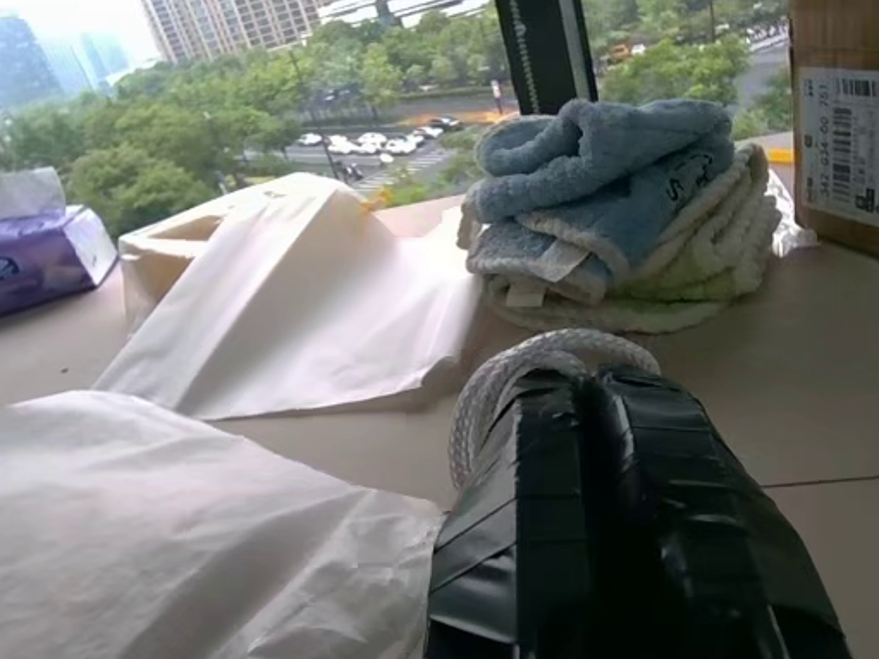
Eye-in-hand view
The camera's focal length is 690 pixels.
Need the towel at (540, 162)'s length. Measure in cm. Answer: 11.6 cm.
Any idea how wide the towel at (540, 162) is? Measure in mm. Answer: 40 mm.
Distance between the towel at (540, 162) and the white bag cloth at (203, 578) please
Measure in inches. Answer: 9.4 in.
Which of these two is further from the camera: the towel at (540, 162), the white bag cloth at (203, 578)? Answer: The towel.
